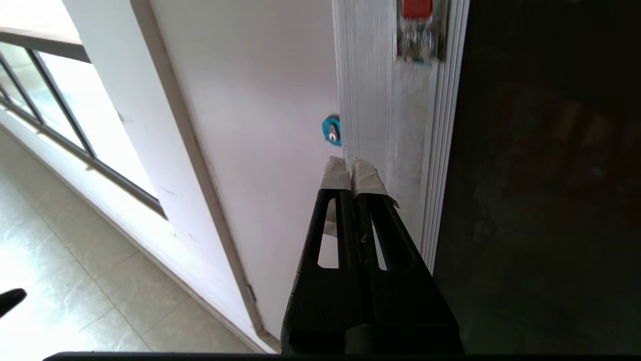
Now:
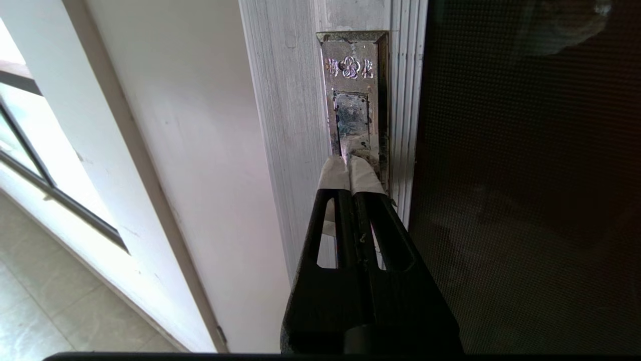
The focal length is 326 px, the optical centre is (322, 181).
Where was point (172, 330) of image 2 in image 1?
[203, 293]
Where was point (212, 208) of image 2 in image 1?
[249, 158]
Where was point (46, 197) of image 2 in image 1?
[88, 168]
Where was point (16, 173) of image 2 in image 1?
[61, 147]
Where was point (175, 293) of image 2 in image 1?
[208, 251]
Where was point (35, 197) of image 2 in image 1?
[78, 169]
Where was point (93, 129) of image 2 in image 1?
[139, 87]
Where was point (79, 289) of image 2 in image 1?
[118, 255]
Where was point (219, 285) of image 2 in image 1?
[251, 240]
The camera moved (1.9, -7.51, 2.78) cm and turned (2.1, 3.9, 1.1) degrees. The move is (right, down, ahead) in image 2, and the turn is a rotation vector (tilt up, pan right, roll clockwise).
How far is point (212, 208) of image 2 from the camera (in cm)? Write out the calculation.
Same point in image 1: (249, 158)
Lens distortion: small
Corrected for the turn = (249, 158) rotated by (-2.1, -3.9, -1.1) degrees = (225, 171)
Parallax in y = 171 - 208 = -37 px
Pixels from centre = 171 - 181 = -10 px
Depth = (focal length × move down - pixels from centre × move ahead) / parallax = (326 × (-7.51) - (-10) × 2.78) / (-37) = (-2448.26 - (-27.8)) / (-37) = -2420.46 / (-37) = 65.4 cm
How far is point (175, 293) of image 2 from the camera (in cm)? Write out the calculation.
Same point in image 1: (208, 251)
Lens distortion: small
Corrected for the turn = (208, 251) rotated by (-2.1, -3.9, -1.1) degrees = (183, 268)
Parallax in y = 268 - 293 = -25 px
Pixels from centre = 268 - 181 = 87 px
Depth = (focal length × move down - pixels from centre × move ahead) / parallax = (326 × (-7.51) - 87 × 2.78) / (-25) = (-2448.26 - 241.86) / (-25) = -2690.12 / (-25) = 107.6 cm
